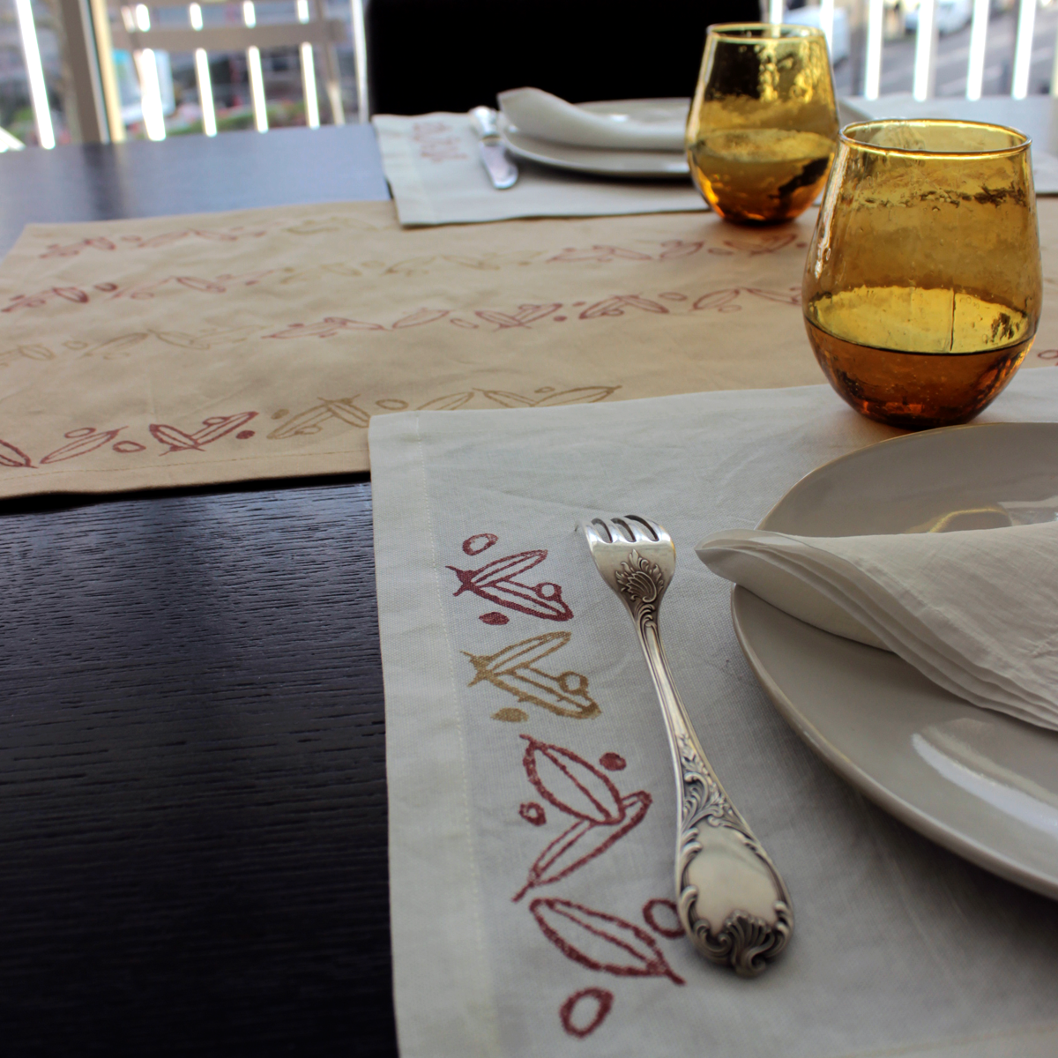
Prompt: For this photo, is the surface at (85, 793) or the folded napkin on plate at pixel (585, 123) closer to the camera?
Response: I'd say the surface at (85, 793).

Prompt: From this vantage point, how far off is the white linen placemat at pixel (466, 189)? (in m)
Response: It's roughly 0.953m from the lens.

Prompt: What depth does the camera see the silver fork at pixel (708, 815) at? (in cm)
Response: The depth is 50.8cm.

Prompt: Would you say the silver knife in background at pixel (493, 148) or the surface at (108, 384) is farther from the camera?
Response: The silver knife in background at pixel (493, 148) is farther.

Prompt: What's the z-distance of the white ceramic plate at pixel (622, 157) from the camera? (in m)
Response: It's roughly 0.976m from the lens.

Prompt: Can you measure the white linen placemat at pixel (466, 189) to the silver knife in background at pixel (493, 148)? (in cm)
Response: That's roughly 7.8cm.

